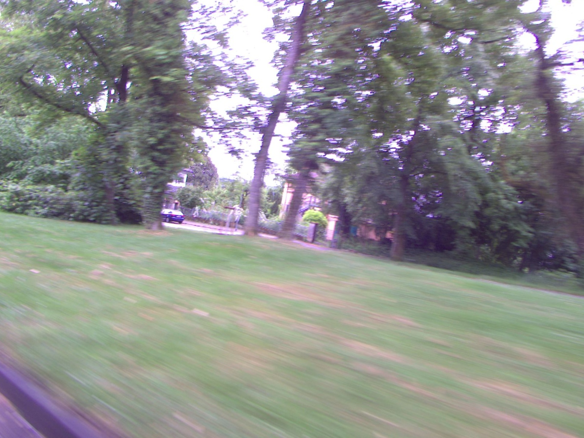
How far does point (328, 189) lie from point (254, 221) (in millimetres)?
8460

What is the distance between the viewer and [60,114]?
16.5 m

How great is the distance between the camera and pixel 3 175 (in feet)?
68.1

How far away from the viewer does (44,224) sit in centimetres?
1374

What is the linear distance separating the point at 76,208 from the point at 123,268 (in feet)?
38.4

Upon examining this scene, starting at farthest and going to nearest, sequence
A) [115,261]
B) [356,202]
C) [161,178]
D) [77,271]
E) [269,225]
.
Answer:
[269,225], [356,202], [161,178], [115,261], [77,271]

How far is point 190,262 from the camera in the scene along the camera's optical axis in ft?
25.5

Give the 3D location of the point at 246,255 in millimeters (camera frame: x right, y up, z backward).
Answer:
(-1065, -838, -8641)

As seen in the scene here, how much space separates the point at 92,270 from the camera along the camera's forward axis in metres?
6.29

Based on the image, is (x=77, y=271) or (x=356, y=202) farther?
(x=356, y=202)

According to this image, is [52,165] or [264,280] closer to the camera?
[264,280]

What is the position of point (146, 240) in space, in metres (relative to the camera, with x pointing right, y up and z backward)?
(-4.16, -0.61, -10.58)

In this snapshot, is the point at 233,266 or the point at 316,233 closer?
the point at 233,266

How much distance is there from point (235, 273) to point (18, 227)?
871 centimetres

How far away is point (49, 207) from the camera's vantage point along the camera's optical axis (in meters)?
16.5

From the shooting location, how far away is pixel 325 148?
11.6 m

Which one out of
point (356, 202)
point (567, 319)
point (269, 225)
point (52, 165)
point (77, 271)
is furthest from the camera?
point (269, 225)

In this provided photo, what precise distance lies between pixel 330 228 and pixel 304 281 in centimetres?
3115

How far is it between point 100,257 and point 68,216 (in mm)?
10881

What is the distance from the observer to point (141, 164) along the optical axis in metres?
12.7

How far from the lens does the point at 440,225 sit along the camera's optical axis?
2650 cm

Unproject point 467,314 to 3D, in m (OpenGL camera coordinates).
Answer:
(2.47, -1.29, -4.89)

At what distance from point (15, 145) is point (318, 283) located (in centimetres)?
1976
